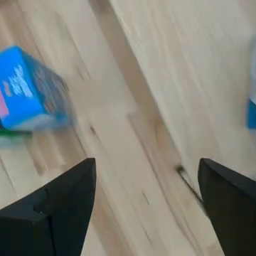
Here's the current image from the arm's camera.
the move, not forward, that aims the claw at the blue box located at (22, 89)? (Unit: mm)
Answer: 111mm left, 14mm up
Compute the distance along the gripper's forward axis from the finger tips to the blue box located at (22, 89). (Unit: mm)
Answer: 121mm
